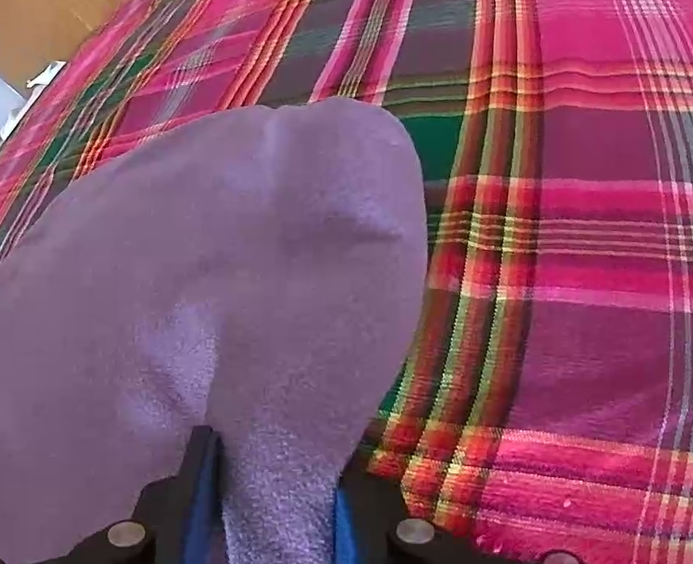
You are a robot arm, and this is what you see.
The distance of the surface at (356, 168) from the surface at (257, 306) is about 5.0 cm.
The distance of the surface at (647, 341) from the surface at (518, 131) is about 8.7 cm.
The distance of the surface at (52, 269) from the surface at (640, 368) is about 20.9 cm.
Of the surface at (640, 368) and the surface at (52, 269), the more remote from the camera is the surface at (52, 269).
